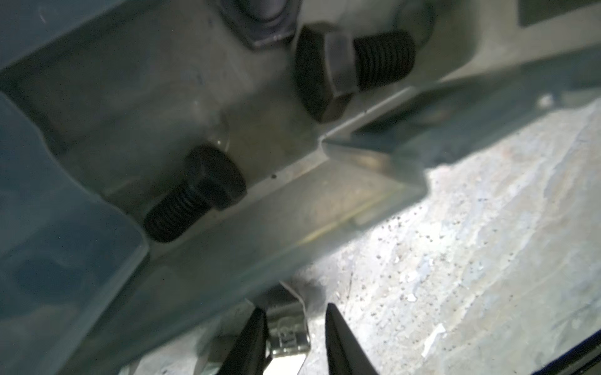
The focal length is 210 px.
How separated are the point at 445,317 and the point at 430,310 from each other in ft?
0.042

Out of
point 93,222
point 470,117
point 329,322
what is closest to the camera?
point 470,117

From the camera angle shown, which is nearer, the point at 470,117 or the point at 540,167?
the point at 470,117

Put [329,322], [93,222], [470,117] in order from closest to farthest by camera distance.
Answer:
[470,117] → [93,222] → [329,322]

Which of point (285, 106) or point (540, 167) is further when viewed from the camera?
point (540, 167)

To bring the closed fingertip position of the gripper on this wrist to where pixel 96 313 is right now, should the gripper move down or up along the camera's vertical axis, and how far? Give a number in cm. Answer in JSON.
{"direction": "up", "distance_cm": 2.6}

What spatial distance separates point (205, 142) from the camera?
71mm

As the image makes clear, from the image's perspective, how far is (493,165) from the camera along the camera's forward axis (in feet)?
0.316

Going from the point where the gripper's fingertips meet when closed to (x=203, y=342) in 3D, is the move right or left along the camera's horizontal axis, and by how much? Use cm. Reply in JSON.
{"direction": "left", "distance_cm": 4.1}

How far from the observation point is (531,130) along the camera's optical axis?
95 mm

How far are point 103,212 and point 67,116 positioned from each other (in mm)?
28

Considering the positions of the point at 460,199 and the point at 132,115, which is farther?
the point at 460,199

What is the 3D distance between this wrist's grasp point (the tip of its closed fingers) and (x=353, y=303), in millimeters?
31

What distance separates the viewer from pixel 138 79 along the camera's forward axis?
6.4cm

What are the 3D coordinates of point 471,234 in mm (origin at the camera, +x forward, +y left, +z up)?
(105, -87, -19)

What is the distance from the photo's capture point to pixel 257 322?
8.0 centimetres

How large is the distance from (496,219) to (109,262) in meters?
0.158

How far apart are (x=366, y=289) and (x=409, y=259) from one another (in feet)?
0.082

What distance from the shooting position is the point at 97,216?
0.062 m

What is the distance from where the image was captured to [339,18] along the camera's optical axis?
6.8cm

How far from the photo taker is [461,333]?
124 millimetres

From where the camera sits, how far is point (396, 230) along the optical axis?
0.097 m

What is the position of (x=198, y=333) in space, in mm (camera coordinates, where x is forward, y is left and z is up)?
(94, 43, -58)

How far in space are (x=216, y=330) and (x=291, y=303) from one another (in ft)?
0.124

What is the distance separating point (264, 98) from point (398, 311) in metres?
0.116

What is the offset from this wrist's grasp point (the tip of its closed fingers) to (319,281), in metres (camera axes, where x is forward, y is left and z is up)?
(0.003, -0.012, 0.013)

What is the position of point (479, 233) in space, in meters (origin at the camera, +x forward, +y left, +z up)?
(0.106, -0.092, -0.019)
